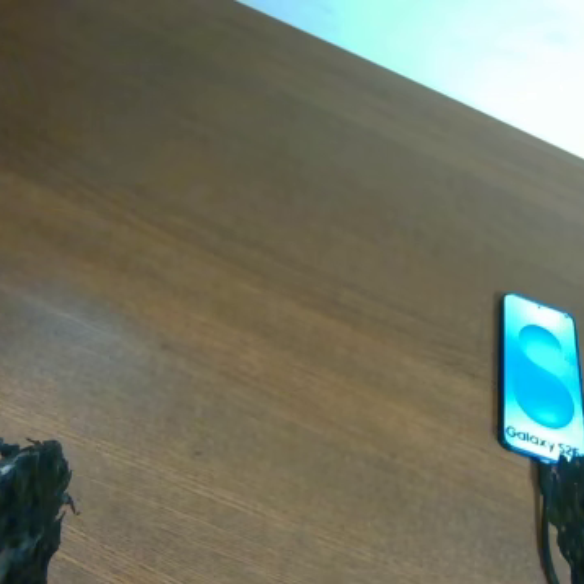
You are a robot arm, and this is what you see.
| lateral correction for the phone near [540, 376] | right |
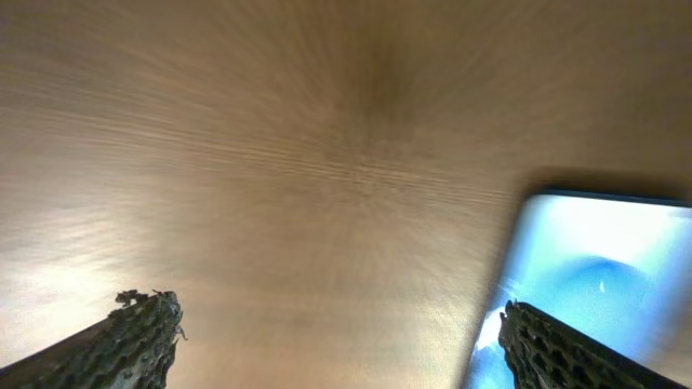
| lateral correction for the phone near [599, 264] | right |
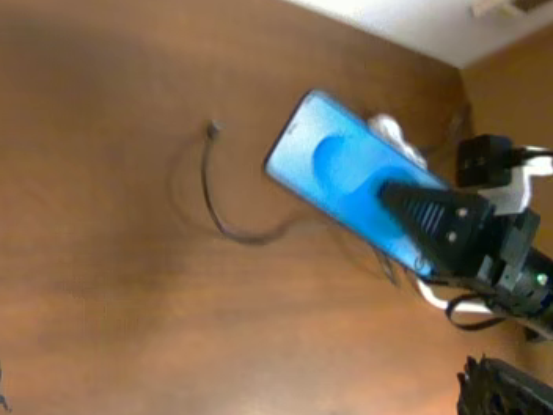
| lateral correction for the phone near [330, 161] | right |
